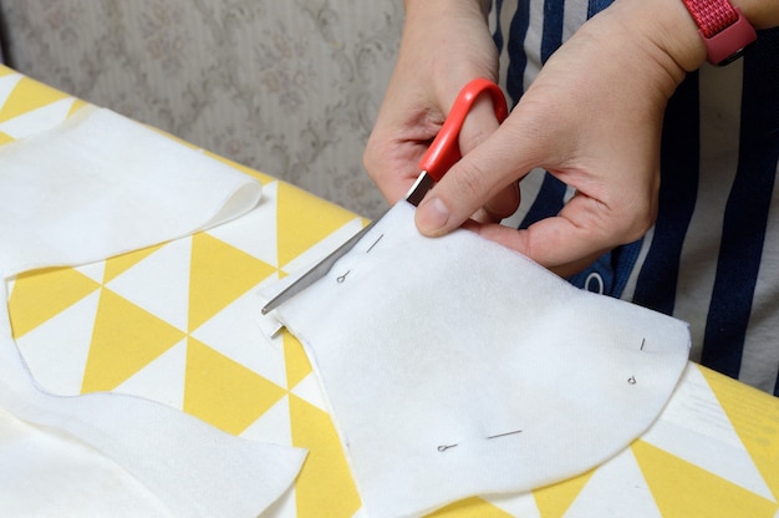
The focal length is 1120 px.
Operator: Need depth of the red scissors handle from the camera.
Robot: approx. 508 millimetres
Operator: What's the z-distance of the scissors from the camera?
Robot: approx. 510 millimetres
